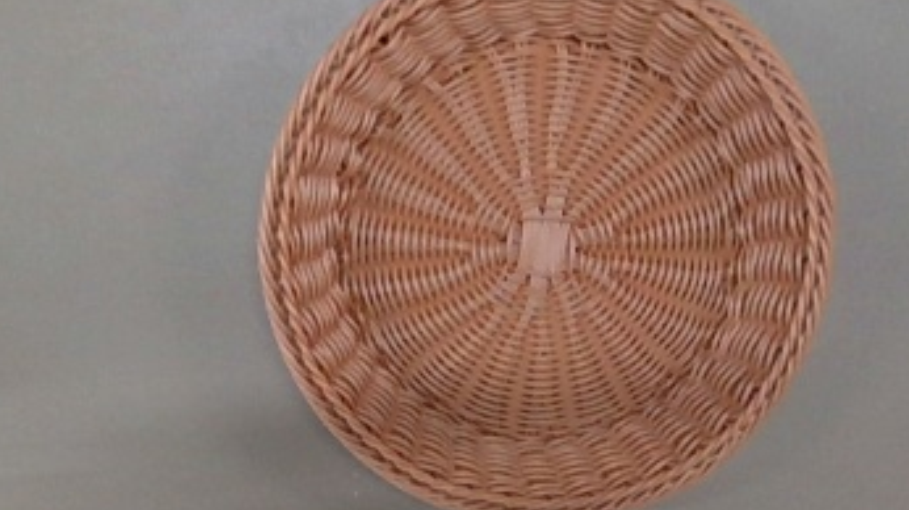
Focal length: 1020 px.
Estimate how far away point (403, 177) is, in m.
0.555
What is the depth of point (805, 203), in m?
0.522
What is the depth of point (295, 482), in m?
0.601
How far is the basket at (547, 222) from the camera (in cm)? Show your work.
Real span ~ 29.0 cm
Edge pixels: (261, 233), (831, 233)
Span in the image = 831 - 261 = 570 px
Distance from the camera = focal length * real span / span in the image = 1020 * 29.0 / 570 = 51.9 cm
